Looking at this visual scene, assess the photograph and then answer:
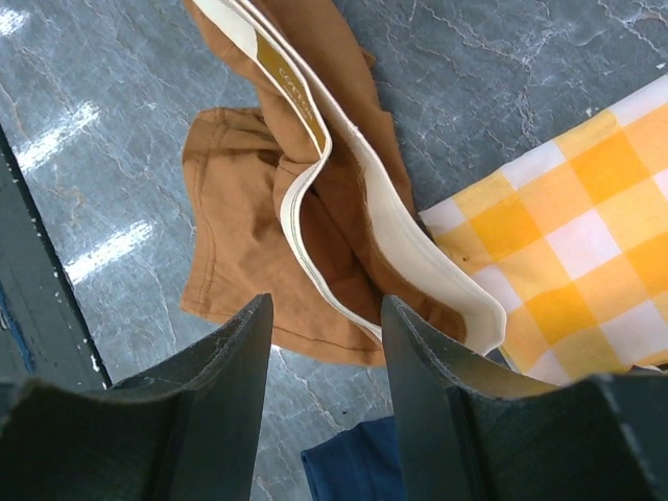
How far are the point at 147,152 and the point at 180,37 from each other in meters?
0.075

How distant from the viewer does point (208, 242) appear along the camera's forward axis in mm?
255

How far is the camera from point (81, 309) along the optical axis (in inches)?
11.65

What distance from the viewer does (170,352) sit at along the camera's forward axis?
0.277 metres

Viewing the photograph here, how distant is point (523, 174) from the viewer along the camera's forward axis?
19.4 cm

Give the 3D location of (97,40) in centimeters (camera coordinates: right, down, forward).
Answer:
(-15.5, -14.0, 26.7)

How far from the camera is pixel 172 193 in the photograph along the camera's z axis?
26.3 centimetres

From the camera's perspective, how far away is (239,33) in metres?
0.186

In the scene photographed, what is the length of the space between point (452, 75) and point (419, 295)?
114 millimetres

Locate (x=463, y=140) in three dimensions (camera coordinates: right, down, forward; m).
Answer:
(0.068, -0.057, 0.211)

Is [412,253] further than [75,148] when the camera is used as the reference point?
No

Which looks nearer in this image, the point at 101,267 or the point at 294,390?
the point at 294,390

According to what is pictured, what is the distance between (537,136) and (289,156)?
0.404 ft

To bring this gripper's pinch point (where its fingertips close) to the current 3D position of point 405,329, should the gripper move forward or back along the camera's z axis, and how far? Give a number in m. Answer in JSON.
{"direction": "back", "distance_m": 0.040}

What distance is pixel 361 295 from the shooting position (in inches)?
8.19

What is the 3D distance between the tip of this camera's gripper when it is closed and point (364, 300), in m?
0.062

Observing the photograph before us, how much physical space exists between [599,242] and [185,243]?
0.767ft

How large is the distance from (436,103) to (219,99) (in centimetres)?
12.9

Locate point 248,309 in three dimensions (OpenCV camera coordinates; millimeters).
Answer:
(-26, 19, 130)

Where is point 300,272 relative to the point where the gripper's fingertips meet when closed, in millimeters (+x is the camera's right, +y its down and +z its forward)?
(-16, -9, 79)

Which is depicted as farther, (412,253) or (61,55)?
(61,55)

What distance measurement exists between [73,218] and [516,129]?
0.959ft

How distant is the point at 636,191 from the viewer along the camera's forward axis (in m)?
0.185

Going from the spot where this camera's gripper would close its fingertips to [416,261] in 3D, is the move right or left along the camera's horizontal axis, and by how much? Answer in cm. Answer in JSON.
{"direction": "right", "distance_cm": 4.1}

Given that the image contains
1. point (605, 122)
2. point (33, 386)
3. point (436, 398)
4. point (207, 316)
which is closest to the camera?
point (33, 386)

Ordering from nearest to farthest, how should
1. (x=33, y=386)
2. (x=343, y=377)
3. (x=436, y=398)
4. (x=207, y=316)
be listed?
(x=33, y=386), (x=436, y=398), (x=343, y=377), (x=207, y=316)

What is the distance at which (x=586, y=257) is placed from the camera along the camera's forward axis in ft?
0.633
